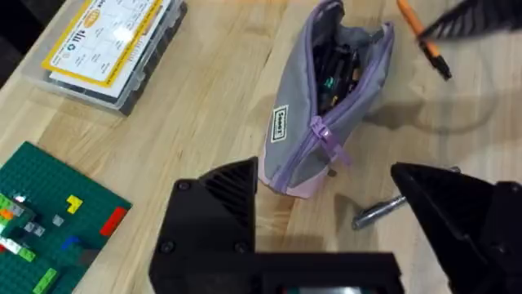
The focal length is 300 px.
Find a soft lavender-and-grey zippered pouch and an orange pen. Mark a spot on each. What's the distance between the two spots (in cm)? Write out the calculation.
Soft lavender-and-grey zippered pouch: pixel (307, 135), depth ≈ 27.8 cm
Orange pen: pixel (439, 61), depth ≈ 40.3 cm
Offset across the image ≈ 22.6 cm
Depth offset = 40.3 − 27.8 = 12.5 cm
Total distance = √(offset across the image² + depth offset²) = √(22.6² + 12.5²) = 25.8 cm
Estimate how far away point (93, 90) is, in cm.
35.2
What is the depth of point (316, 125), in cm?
27.3
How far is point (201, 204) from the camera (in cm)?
12.6
